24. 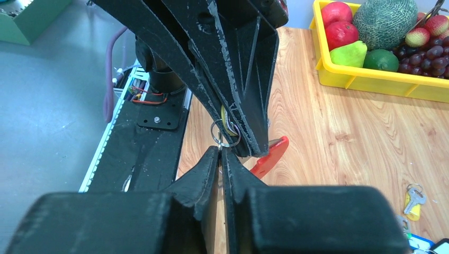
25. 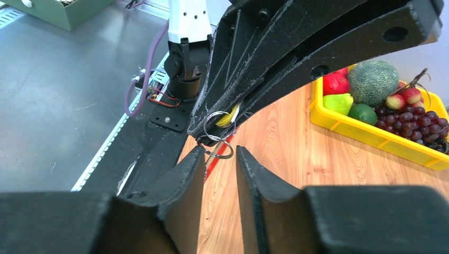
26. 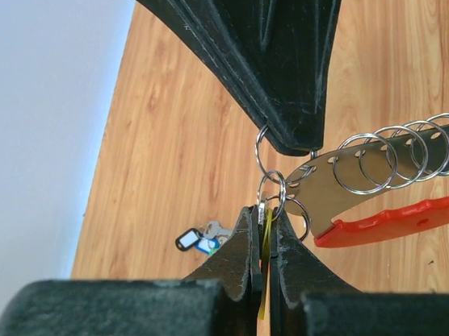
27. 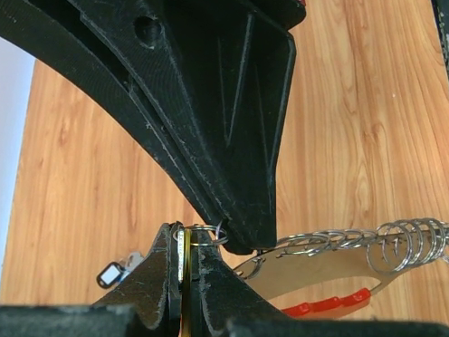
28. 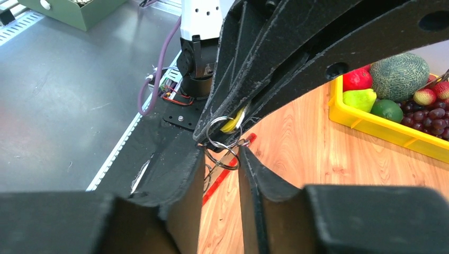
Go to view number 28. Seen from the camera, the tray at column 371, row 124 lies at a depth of 49.0 cm.
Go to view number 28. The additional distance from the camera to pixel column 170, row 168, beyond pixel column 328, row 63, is 30.3 cm.
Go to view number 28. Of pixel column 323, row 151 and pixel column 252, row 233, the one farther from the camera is pixel column 323, row 151.
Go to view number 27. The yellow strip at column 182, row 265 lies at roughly 10.4 cm from the camera.
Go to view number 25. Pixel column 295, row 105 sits 57.7 cm from the camera.
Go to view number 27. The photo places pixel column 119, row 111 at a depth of 12.9 cm.
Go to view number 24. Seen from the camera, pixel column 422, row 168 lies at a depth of 38.8 cm.
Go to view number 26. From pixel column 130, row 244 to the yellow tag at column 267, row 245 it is 52.0 cm.
